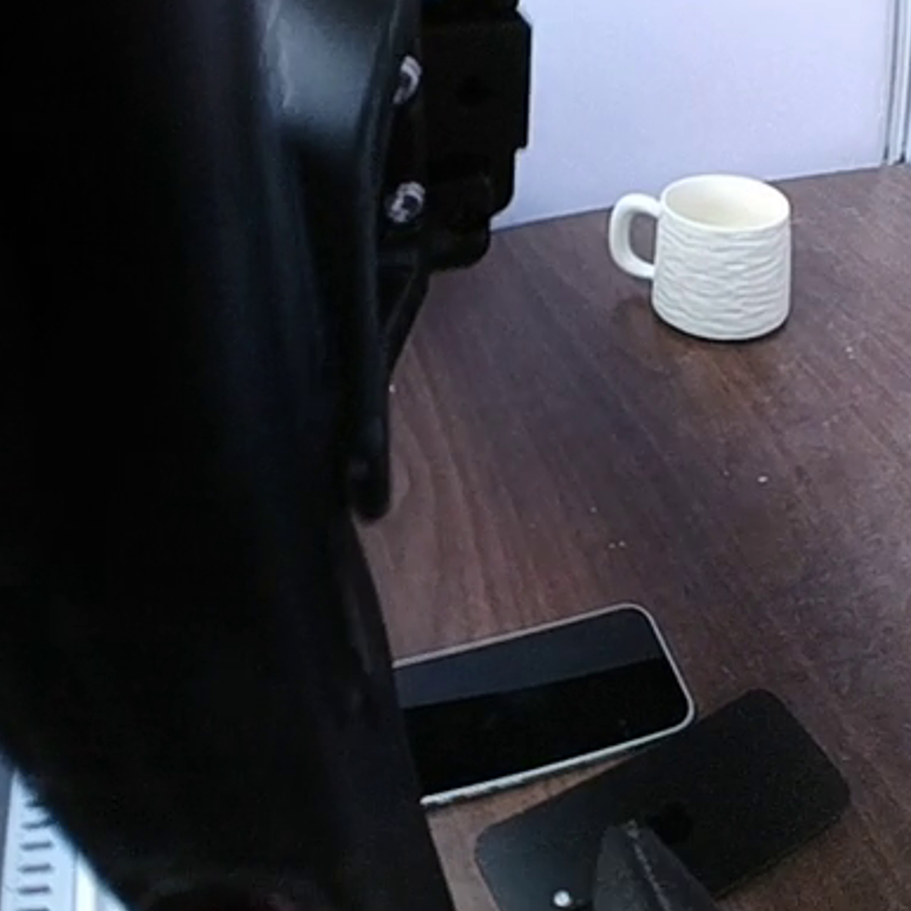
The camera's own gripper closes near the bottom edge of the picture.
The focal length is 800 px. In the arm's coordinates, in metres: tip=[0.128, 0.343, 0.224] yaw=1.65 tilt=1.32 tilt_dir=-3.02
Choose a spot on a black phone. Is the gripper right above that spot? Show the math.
Black phone: pixel (510, 711)
Spot straight below the gripper: below the image
Offset right in the image ≈ 0.005 m
Offset up in the image ≈ 0.153 m
Image right, in the arm's axes = (cos(yaw), sin(yaw)) = (cos(1.65), sin(1.65)) = (-0.079, 0.997)
Image up, in the arm's axes = (-sin(yaw), cos(yaw)) = (-0.997, -0.079)
Move = offset right × image right + offset up × image up = 0.005 × (-0.079, 0.997) + 0.153 × (-0.997, -0.079) = (-0.153, -0.007) m
Target = tip + move = (0.128, 0.343) + (-0.153, -0.007) = (-0.025, 0.336) m
Length of the move = √((-0.153)² + (-0.007)²) = 0.153 m
Lined up (within 0.02 m)? 0.153 ≥ 0.02, so no
